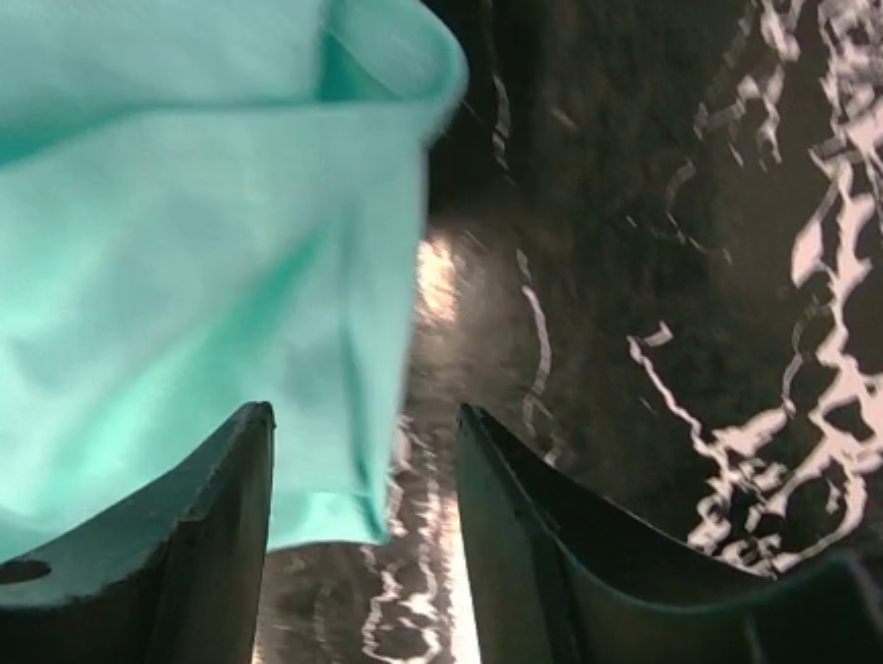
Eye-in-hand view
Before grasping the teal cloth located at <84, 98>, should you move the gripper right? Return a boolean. False
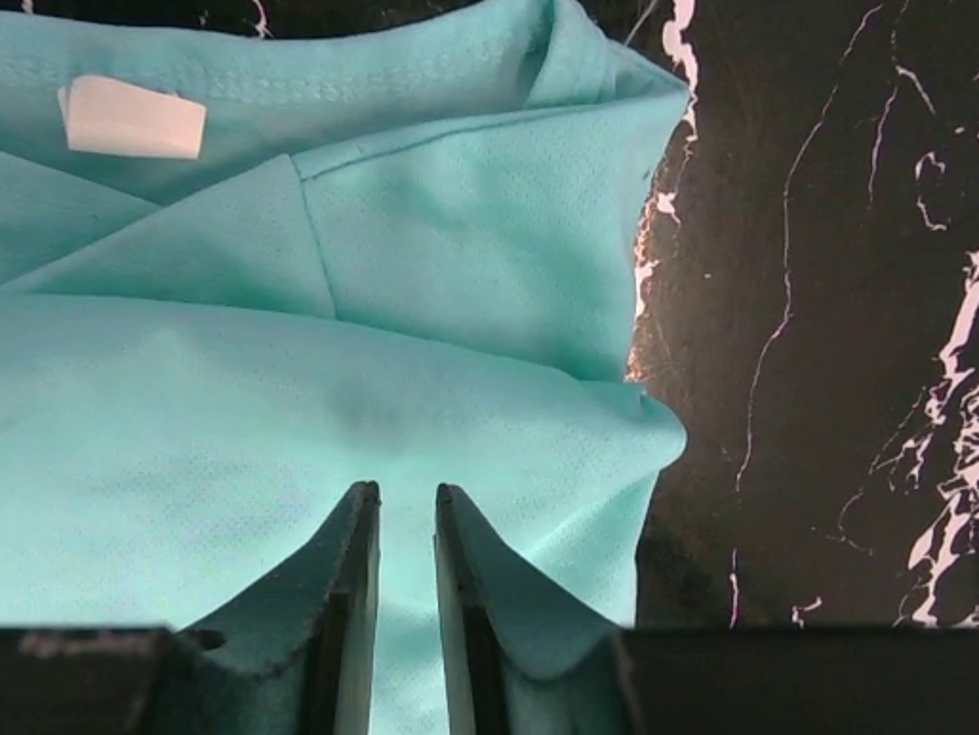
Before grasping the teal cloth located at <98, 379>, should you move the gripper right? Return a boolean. False
